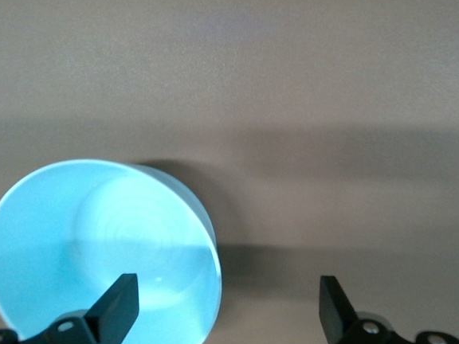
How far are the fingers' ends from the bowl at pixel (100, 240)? Looks like 8.9 cm.
